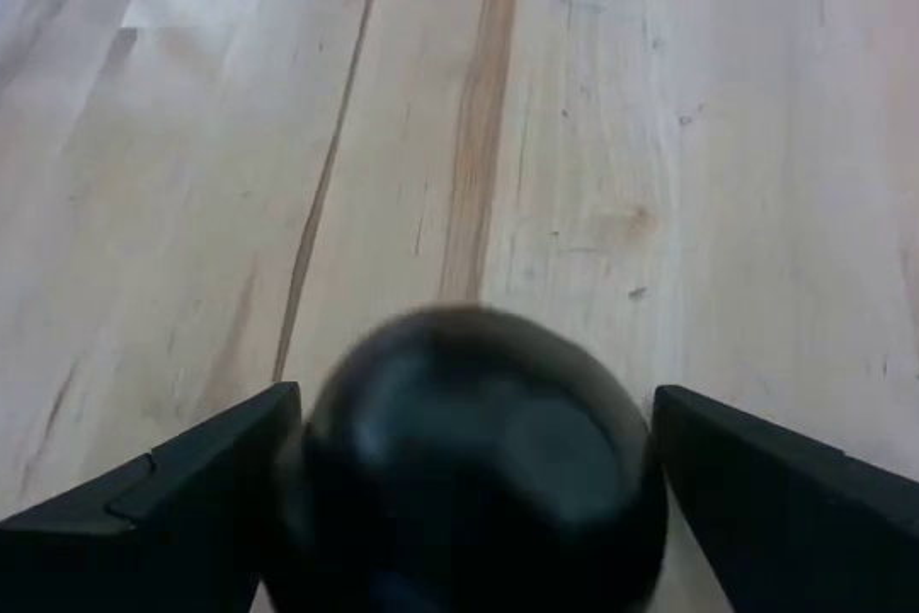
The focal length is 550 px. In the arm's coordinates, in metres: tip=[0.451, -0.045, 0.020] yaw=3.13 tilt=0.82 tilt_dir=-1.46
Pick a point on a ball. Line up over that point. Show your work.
Ball: pixel (467, 460)
Going straight down, the gripper lands at: (479, 407)
Offset right in the picture ≈ 0.000 m
Offset up in the picture ≈ -0.018 m
Picture right, in the arm's axes = (cos(yaw), sin(yaw)) = (cos(3.13), sin(3.13)) = (-1.000, 0.012)
Picture up, in the arm's axes = (-sin(yaw), cos(yaw)) = (-0.012, -1.000)
Move = offset right · picture right + offset up · picture up = 0.000 · (-1.000, 0.012) + (-0.018) · (-0.012, -1.000) = (0.000, 0.018) m
New position = tip + move = (0.451, -0.045) + (0.000, 0.018) = (0.451, -0.027) m
Distance to move = √(0.000² + 0.018²) = 0.018 m
Lined up before moving (within 0.02 m)? 0.018 < 0.02, so yes
